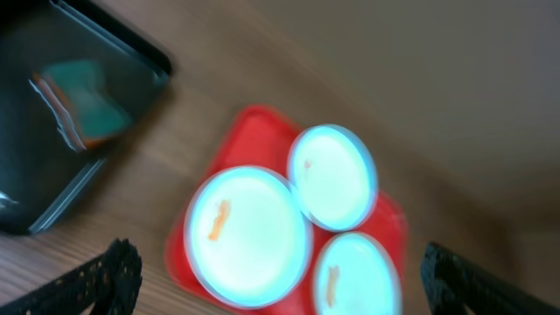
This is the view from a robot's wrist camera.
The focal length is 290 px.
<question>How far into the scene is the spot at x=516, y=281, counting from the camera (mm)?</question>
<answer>836 millimetres</answer>
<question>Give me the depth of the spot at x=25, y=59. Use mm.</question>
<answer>318 millimetres</answer>
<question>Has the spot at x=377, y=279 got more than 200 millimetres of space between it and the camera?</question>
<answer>yes</answer>
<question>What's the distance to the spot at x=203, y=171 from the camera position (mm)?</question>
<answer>397 millimetres</answer>
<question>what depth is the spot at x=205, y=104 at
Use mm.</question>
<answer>436 millimetres</answer>
